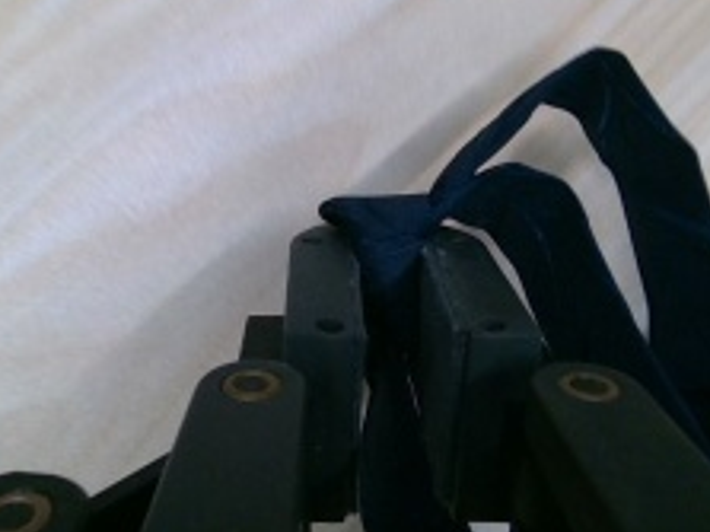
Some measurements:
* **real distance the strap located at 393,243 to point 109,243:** 53 mm
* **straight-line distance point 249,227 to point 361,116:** 29 mm
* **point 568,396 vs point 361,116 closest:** Point 568,396
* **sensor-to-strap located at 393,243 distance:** 102 mm
